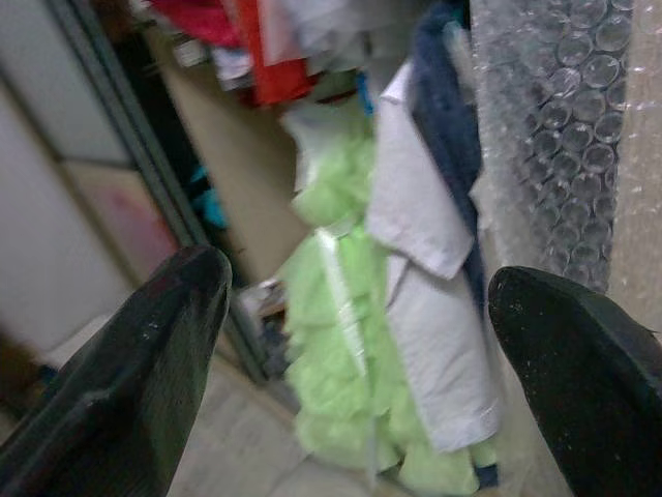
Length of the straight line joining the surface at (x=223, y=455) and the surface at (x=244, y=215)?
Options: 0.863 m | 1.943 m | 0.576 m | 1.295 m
0.576 m
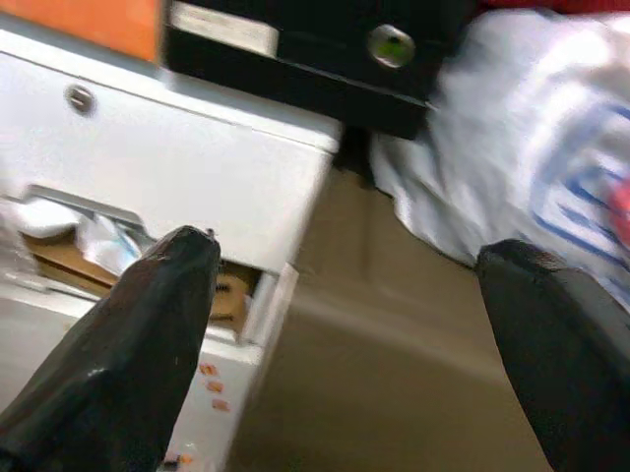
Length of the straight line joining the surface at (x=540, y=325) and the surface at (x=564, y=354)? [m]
0.007 m.
